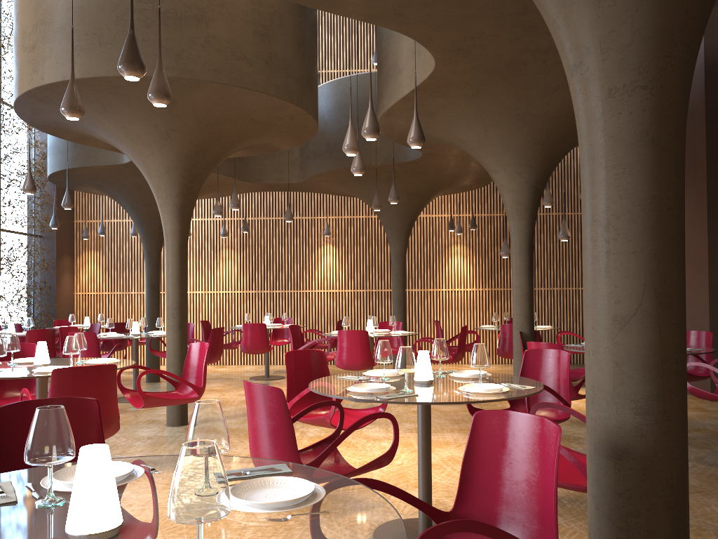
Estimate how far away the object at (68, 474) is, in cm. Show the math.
Edge pixels: (40, 482), (144, 469)
True span ≈ 36.2 cm
Span in pixels = √((144 − 40)² + (482 − 469)²) = 105 px
Focal length ≈ 620 px
Distance = focal length × true span / span in pixels = 620 × 36.2 / 105 = 213.8 cm
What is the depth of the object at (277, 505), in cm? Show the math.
Edge pixels: (230, 499), (324, 489)
True span ≈ 29.5 cm
Span in pixels = √((324 − 230)² + (499 − 489)²) = 95 px
Distance = focal length × true span / span in pixels = 620 × 29.5 / 95 = 192.5 cm
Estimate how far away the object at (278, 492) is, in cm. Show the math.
Edge pixels: (230, 495), (314, 488)
True span ≈ 26.4 cm
Span in pixels = √((314 − 230)² + (495 − 488)²) = 84 px
Distance = focal length × true span / span in pixels = 620 × 26.4 / 84 = 194.9 cm
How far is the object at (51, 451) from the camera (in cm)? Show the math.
Edge pixels: (49, 404), (49, 507)
True span ≈ 31.9 cm
Span in pixels = 507 − 404 = 103 px
Distance = focal length × true span / span in pixels = 620 × 31.9 / 103 = 192.0 cm
